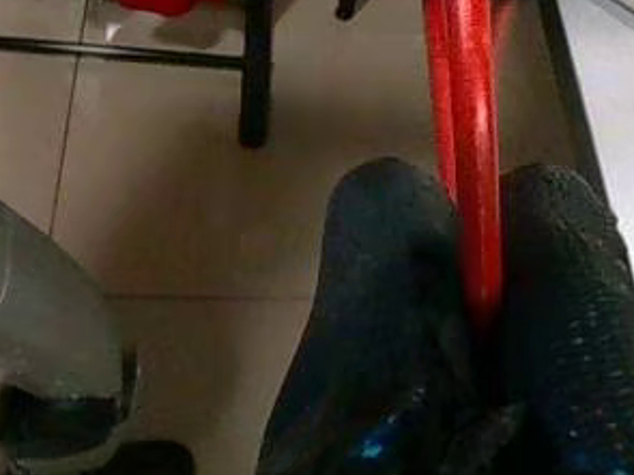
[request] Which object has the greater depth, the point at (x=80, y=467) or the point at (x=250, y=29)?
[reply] the point at (x=250, y=29)
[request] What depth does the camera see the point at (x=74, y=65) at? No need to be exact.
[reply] 117 centimeters
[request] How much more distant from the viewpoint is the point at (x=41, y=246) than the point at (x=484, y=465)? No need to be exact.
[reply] 48 centimeters
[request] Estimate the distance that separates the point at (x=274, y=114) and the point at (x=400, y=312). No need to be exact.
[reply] 111 centimeters
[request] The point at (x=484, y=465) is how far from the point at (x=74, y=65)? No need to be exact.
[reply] 118 centimeters
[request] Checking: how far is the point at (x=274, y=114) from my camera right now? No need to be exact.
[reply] 116 centimeters
